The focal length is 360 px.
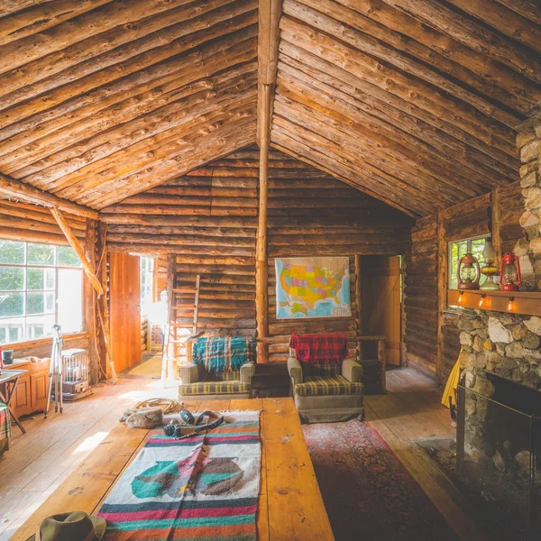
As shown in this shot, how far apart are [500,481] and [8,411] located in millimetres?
5203

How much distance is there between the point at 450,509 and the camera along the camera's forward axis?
3.00 meters

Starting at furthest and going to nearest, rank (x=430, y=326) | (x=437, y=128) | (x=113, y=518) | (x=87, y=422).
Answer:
1. (x=430, y=326)
2. (x=87, y=422)
3. (x=437, y=128)
4. (x=113, y=518)

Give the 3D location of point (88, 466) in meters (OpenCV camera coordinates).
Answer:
(-1.22, 1.32, 2.38)

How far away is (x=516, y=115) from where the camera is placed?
3422 mm

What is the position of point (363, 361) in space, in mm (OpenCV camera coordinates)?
(1629, 1582, 6199)

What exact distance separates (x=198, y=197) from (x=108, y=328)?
317cm

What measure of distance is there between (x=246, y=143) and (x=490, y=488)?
6.35m

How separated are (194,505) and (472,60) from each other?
12.9 ft

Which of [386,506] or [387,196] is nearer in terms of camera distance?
[386,506]

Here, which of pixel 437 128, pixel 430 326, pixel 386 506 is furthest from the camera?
pixel 430 326

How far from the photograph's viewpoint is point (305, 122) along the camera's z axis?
18.0 ft

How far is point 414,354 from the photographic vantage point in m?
7.33

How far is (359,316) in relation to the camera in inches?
295

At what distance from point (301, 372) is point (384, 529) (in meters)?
2.29

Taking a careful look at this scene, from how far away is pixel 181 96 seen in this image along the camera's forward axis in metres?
4.44

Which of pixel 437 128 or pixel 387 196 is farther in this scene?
pixel 387 196

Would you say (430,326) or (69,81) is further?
(430,326)

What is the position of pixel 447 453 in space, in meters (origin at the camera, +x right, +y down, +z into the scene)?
(1.94, 2.00, 3.88)

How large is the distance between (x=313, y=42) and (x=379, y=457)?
14.6ft

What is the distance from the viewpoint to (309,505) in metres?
1.98

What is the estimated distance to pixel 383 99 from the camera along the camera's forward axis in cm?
403

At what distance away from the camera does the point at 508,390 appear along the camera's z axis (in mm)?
3307
